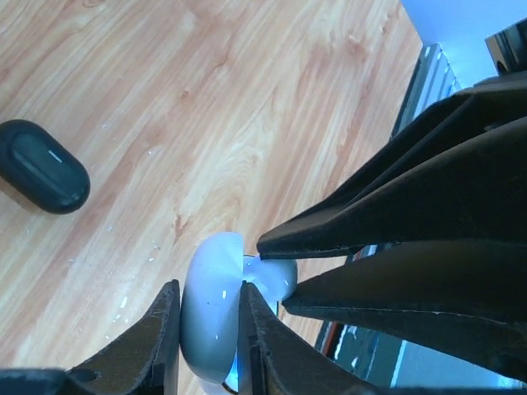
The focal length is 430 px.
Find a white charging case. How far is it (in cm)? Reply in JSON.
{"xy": [213, 262], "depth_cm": 13.9}
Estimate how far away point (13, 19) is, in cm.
27.7
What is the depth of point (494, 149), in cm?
6.8
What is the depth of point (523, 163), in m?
0.06
